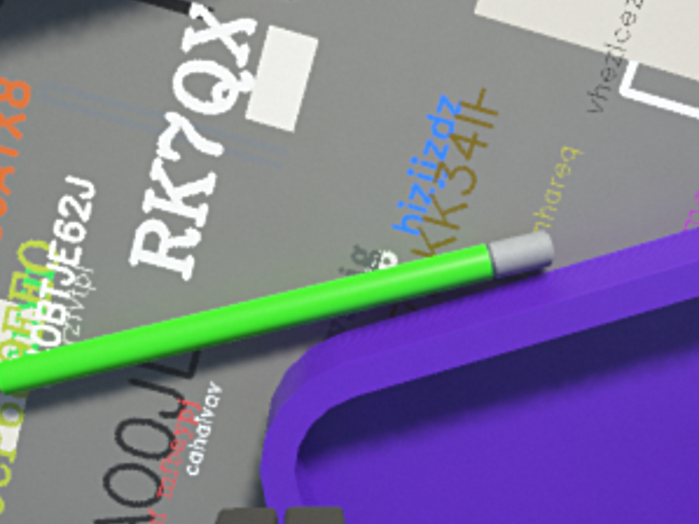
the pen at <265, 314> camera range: 20.1 cm.
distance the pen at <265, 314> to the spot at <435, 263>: 3.8 cm.
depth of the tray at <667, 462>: 21.7 cm.
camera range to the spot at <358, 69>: 19.4 cm.
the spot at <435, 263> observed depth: 20.0 cm.
